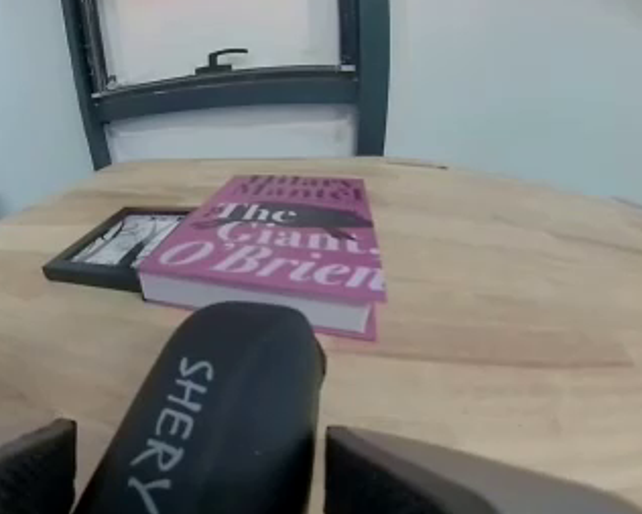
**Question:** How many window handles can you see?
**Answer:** You can see one window handle.

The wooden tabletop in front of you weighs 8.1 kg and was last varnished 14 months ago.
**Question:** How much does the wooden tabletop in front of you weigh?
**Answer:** 8.1 kg

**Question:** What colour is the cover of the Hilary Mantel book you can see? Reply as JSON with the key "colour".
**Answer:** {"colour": "pink"}

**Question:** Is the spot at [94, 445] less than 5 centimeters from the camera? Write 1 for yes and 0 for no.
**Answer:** 0

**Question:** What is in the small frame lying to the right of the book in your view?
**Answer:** The small frame is to the left of the book, not the right, and it holds a black and white picture.

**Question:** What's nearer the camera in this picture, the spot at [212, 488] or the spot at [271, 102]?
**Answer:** The spot at [212, 488].

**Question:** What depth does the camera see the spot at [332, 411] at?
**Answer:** 14.3 centimeters.

